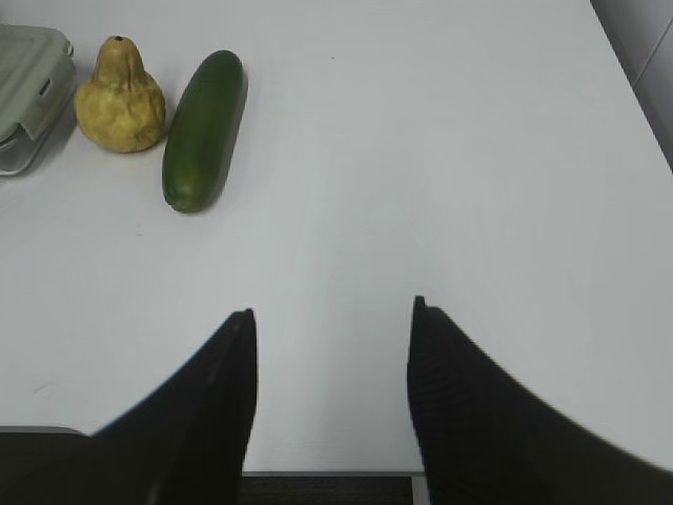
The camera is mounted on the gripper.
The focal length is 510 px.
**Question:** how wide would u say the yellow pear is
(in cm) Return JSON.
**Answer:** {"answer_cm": 7}

